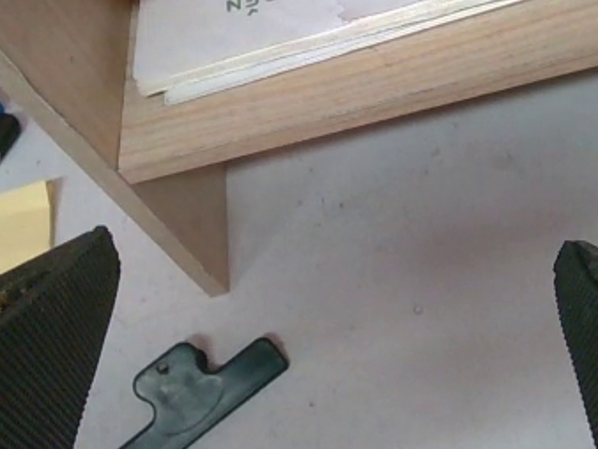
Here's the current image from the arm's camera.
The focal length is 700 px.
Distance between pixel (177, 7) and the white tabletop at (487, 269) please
19.8 centimeters

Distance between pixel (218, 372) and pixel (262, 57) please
16.6 centimeters

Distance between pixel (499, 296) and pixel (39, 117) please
22.7 centimeters

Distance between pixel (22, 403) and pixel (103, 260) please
3.9 centimeters

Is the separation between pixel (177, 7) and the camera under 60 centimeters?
yes

